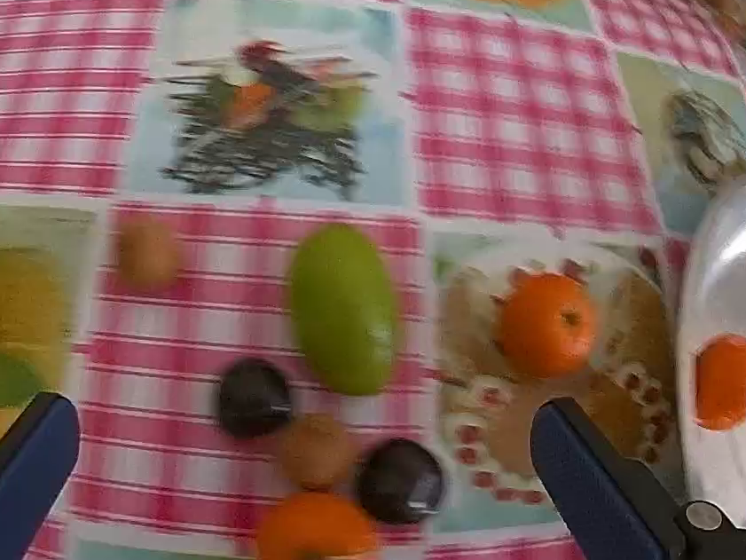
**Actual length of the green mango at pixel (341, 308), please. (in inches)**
2.2 in.

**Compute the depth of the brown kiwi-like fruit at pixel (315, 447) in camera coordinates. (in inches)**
6.0 in.

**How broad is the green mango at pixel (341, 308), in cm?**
3.5 cm.

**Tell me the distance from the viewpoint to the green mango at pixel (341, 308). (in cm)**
16.2 cm.

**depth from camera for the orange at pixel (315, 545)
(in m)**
0.131 m.

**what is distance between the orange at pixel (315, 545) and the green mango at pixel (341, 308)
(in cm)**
7.0 cm.

